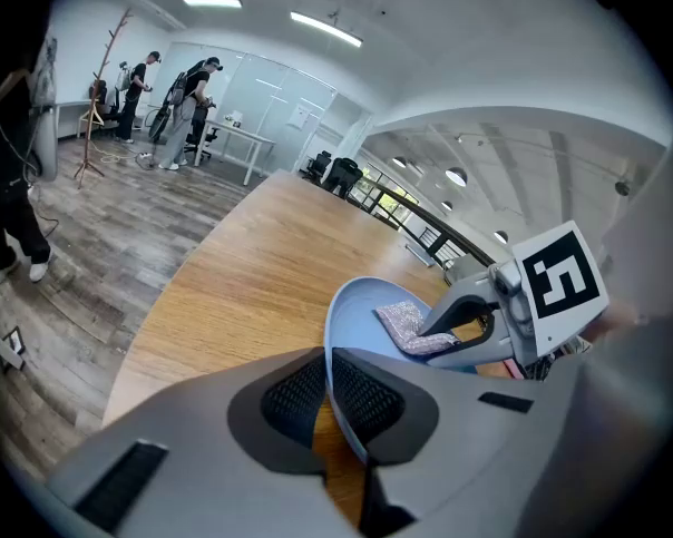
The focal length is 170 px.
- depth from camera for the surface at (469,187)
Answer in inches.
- 157.0 in
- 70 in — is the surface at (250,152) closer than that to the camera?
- no
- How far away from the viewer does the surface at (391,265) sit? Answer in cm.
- 40.7 cm
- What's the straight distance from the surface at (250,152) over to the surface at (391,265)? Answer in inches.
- 150.9 in
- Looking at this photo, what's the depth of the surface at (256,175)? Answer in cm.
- 295.4 cm
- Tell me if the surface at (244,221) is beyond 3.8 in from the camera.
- yes
